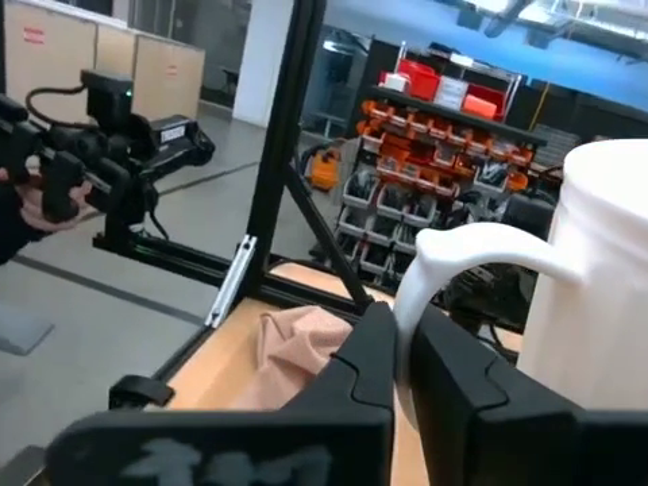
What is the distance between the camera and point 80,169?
579 mm
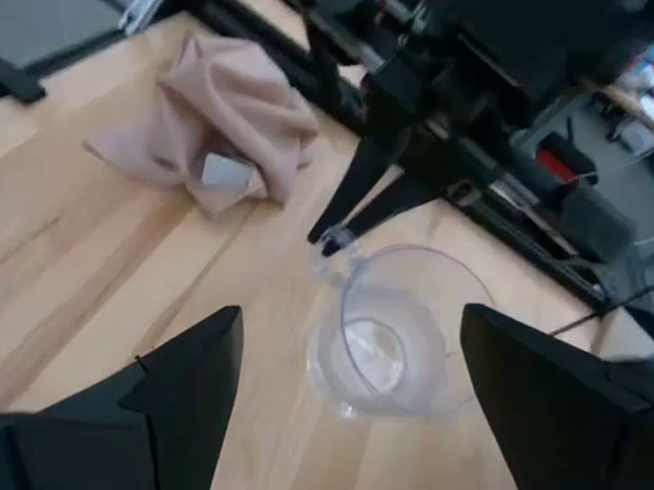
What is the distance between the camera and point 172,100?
364 mm
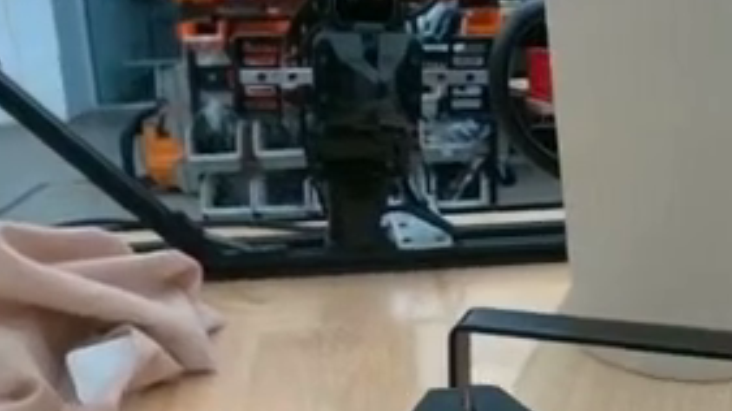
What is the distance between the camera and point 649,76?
187 mm
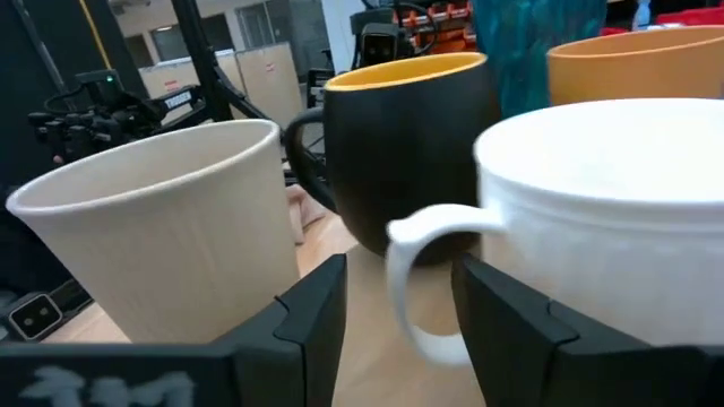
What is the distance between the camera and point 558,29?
218 mm
